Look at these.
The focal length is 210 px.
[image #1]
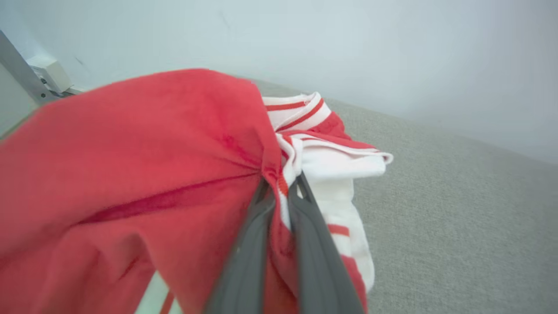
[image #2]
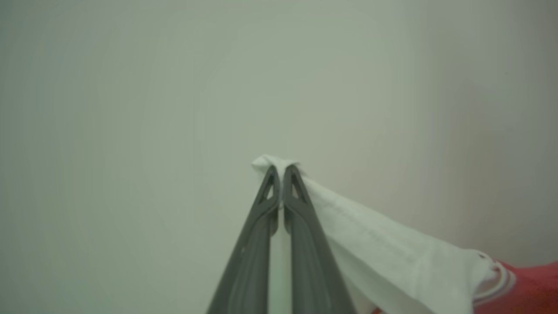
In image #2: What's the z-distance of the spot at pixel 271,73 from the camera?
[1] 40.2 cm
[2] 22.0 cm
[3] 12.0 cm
[1]
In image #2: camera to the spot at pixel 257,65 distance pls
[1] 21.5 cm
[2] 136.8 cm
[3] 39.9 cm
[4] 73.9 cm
[3]
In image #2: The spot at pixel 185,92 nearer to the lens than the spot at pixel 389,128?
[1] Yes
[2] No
[1]
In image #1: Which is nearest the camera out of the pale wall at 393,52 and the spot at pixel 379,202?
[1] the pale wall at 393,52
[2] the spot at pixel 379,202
[2]
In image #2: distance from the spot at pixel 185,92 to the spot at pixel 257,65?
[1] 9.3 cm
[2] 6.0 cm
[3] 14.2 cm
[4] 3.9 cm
[3]
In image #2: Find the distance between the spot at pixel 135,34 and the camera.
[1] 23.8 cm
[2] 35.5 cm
[2]
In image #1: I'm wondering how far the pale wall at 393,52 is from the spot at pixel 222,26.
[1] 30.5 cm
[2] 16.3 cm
[1]
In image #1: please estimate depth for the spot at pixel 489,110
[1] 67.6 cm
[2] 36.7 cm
[2]
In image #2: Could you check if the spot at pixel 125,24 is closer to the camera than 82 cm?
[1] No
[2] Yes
[2]
